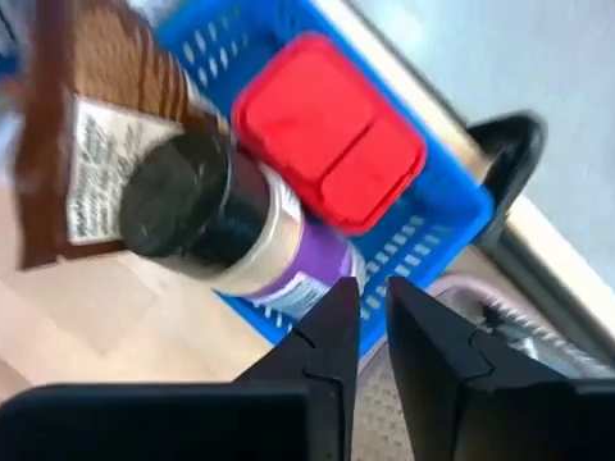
[request] In top-left-origin pixel coordinates, would checking whether the y of the brown packet near (95, 122) is below the y of the dark lid near (210, 210) numerically return true?
[reply] yes
[request] Looking through the camera, which side of the brown packet near (95, 122) does the dark lid near (210, 210) sit on, right or left?
[reply] right
[request] If a robot wrongly reported which side of the dark lid near (210, 210) the brown packet near (95, 122) is on, what did it report, left or right?
[reply] right
